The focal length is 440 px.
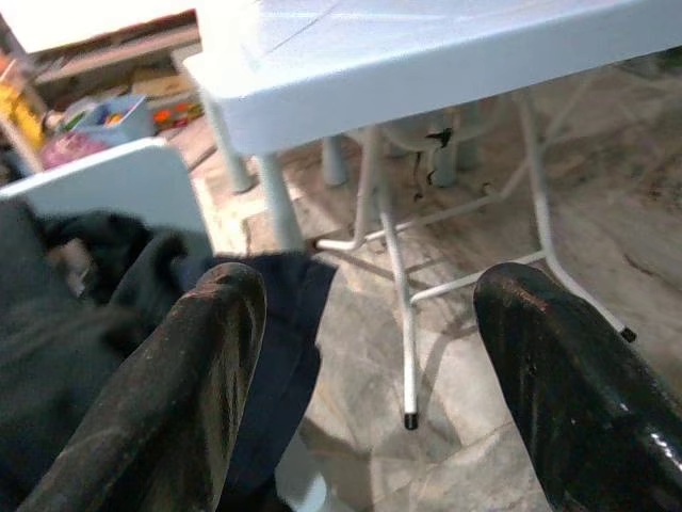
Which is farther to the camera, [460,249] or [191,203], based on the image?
[460,249]

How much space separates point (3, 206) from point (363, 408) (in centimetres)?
71.8

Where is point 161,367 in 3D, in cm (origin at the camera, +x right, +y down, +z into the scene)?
(-2.6, 1.6, 6.1)

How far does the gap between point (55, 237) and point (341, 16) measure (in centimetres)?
29.2

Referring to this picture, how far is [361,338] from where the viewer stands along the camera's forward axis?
3.256 ft

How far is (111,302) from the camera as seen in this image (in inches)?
11.27

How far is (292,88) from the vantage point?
0.259 m

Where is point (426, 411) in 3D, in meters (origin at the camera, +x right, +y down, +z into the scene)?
(0.163, 0.310, 0.864)

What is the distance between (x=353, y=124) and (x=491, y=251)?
934 mm

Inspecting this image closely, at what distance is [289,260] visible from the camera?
31.9 centimetres

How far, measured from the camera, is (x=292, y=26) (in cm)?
35.0

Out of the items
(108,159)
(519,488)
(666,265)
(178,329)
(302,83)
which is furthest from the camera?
(666,265)

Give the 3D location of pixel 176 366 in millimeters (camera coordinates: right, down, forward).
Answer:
(-24, 16, 61)

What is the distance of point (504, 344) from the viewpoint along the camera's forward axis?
0.087m

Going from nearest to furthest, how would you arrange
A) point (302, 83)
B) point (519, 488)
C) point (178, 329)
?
point (178, 329) → point (302, 83) → point (519, 488)

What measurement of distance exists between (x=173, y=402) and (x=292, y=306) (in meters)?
0.235

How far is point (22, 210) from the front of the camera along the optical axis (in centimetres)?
33.6

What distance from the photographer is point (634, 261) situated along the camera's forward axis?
3.424 feet

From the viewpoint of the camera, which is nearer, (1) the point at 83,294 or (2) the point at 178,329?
(2) the point at 178,329

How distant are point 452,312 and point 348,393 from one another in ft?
1.004

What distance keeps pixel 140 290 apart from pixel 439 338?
772 millimetres

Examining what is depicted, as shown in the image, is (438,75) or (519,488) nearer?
(438,75)

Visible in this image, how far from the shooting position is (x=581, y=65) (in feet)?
0.985
